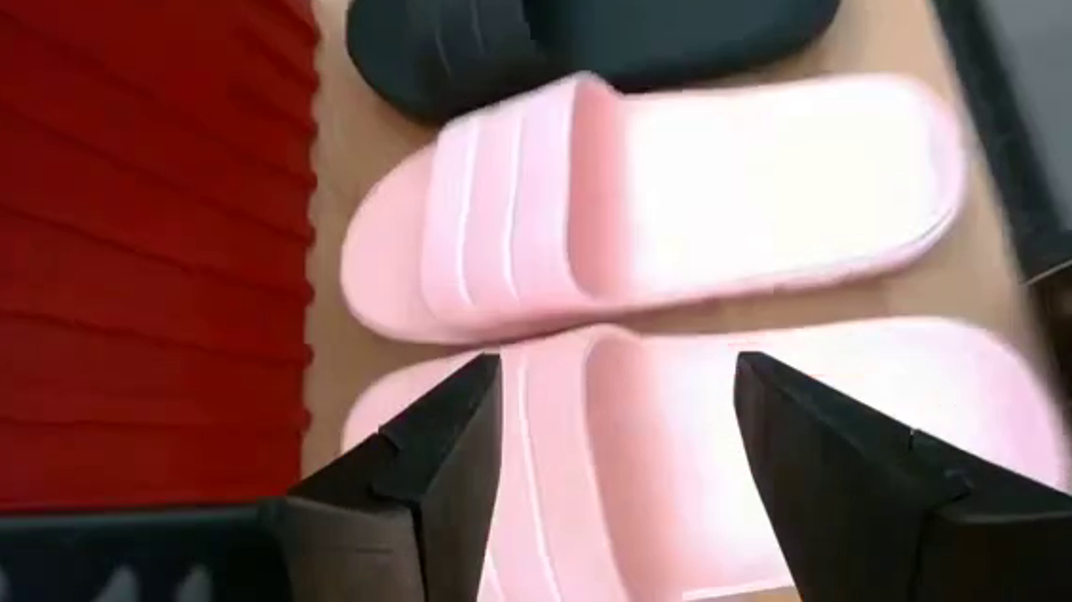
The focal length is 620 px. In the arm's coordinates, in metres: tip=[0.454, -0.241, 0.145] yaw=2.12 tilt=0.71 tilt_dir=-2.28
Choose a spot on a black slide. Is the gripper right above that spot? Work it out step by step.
Black slide: pixel (660, 2)
Going straight down, the gripper lands at: (680, 423)
Gap right in the picture ≈ 0.002 m
Gap up in the picture ≈ 0.182 m
Picture right, in the arm's axes = (cos(yaw), sin(yaw)) = (cos(2.12), sin(2.12)) = (-0.522, 0.853)
Picture up, in the arm's axes = (-sin(yaw), cos(yaw)) = (-0.853, -0.522)
Move = gap right · picture right + gap up · picture up = 0.002 · (-0.522, 0.853) + 0.182 · (-0.853, -0.522) = (-0.156, -0.093) m
Target = tip + move = (0.454, -0.241) + (-0.156, -0.093) = (0.298, -0.334) m
Distance to move = √((-0.156)² + (-0.093)²) = 0.182 m
Lined up (within 0.02 m)? 0.182 ≥ 0.02, so no
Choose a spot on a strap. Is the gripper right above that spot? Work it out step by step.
Strap: pixel (478, 52)
Going straight down, the gripper lands at: (680, 423)
Gap right in the picture ≈ -0.081 m
Gap up in the picture ≈ 0.165 m
Picture right, in the arm's axes = (cos(yaw), sin(yaw)) = (cos(2.12), sin(2.12)) = (-0.522, 0.853)
Picture up, in the arm's axes = (-sin(yaw), cos(yaw)) = (-0.853, -0.522)
Move = gap right · picture right + gap up · picture up = -0.081 · (-0.522, 0.853) + 0.165 · (-0.853, -0.522) = (-0.098, -0.155) m
Target = tip + move = (0.454, -0.241) + (-0.098, -0.155) = (0.356, -0.396) m
Distance to move = √((-0.098)² + (-0.155)²) = 0.183 m
Lined up (within 0.02 m)? 0.183 ≥ 0.02, so no
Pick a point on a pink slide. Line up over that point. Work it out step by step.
Pink slide: pixel (592, 204)
Going straight down, the gripper lands at: (680, 423)
Gap right in the picture ≈ -0.027 m
Gap up in the picture ≈ 0.080 m
Picture right, in the arm's axes = (cos(yaw), sin(yaw)) = (cos(2.12), sin(2.12)) = (-0.522, 0.853)
Picture up, in the arm's axes = (-sin(yaw), cos(yaw)) = (-0.853, -0.522)
Move = gap right · picture right + gap up · picture up = -0.027 · (-0.522, 0.853) + 0.080 · (-0.853, -0.522) = (-0.054, -0.065) m
Target = tip + move = (0.454, -0.241) + (-0.054, -0.065) = (0.400, -0.306) m
Distance to move = √((-0.054)² + (-0.065)²) = 0.085 m
Lined up already (within 0.02 m)? 0.085 ≥ 0.02, so no
